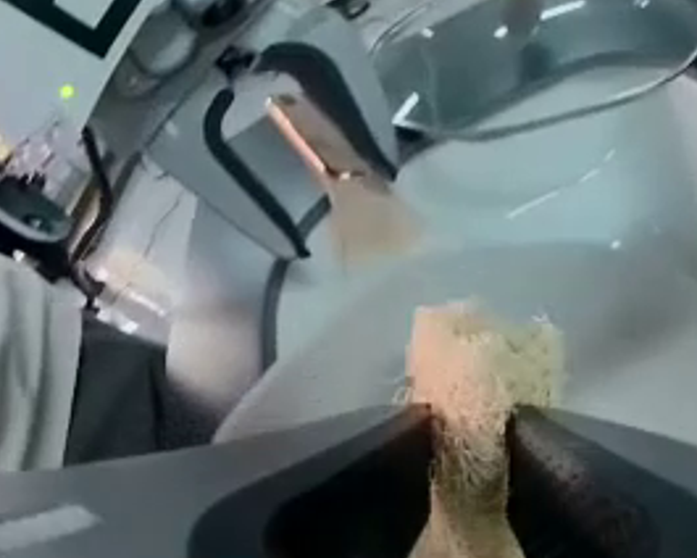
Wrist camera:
Input: Tell me how far into the scene the spot at x=198, y=67 sits, measured from the camera. I need it in cm. Roughly is fine. Answer in JSON.
Output: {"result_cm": 15}
Input: Along the viewing direction, how far away is the spot at x=198, y=48? I need it in cm. Roughly is fine. Answer in JSON.
Output: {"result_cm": 14}
Input: Where along the depth axis is the spot at x=153, y=151, counting from the camera? I need it in cm. Roughly is fine. Answer in JSON.
Output: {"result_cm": 17}
Input: Need depth of the spot at x=161, y=85 from the camera. I need it in cm. Roughly is fine. Answer in JSON.
Output: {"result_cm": 15}
Input: From this vantage point, how far off is the spot at x=272, y=40? I need it in cm. Roughly is fine. Answer in JSON.
Output: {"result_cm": 16}
Input: Let me know the depth of the spot at x=190, y=182. I need it in cm. Roughly is fine. Answer in JSON.
Output: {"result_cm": 18}
